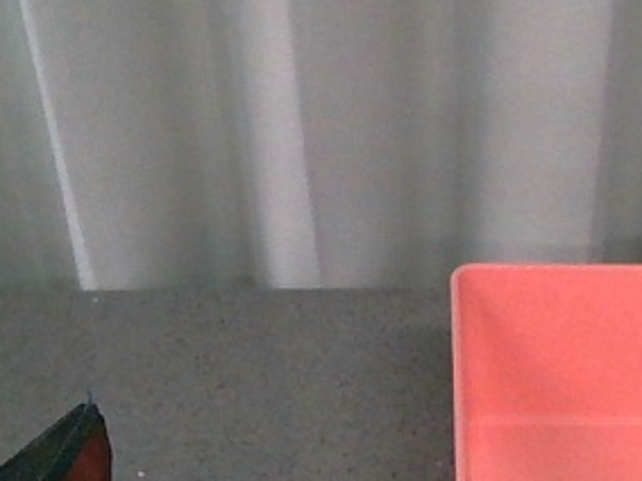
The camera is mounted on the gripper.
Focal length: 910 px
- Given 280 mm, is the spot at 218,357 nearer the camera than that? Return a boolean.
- False
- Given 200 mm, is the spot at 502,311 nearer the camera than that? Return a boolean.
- False
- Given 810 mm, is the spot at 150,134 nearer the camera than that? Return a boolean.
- True
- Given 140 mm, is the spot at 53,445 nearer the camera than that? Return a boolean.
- True
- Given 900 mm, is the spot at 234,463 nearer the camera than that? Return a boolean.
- True
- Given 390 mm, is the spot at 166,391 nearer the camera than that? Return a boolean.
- False
